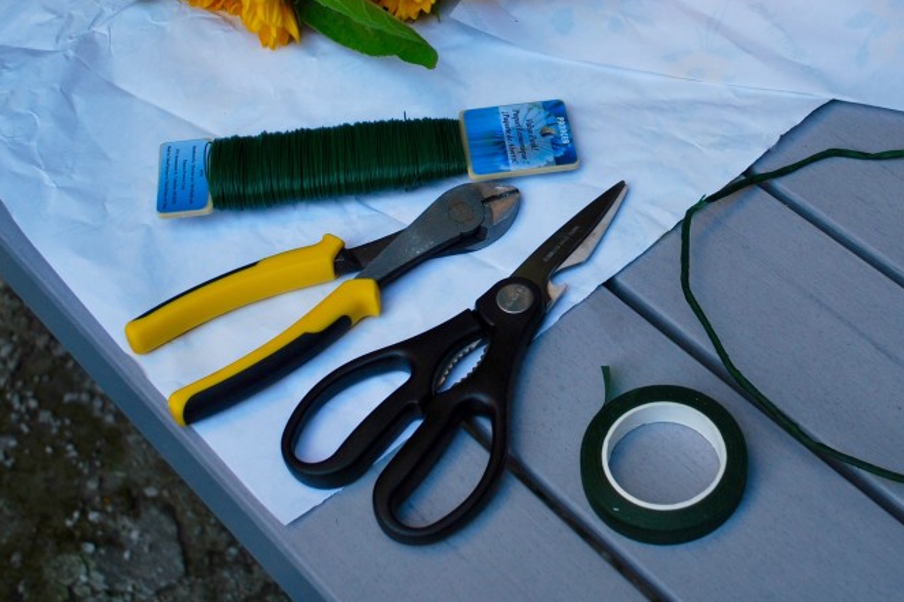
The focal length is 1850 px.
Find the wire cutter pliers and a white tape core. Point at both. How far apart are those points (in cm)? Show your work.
Wire cutter pliers: at (328, 314), depth: about 88.1 cm
White tape core: at (664, 417), depth: about 87.4 cm
Offset in the image plane: about 16.7 cm
Depth offset = 88.1 - 87.4 = 0.7 cm
Distance = sqrt(offset in the image plane^2 + depth offset^2) = sqrt(16.7^2 + 0.7^2) = 16.7 cm
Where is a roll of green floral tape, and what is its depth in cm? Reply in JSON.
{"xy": [650, 511], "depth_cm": 83.3}
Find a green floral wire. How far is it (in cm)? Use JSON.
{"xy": [865, 463], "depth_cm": 85.6}
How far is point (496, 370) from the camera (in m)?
0.873
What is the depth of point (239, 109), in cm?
100.1
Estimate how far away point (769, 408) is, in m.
0.875
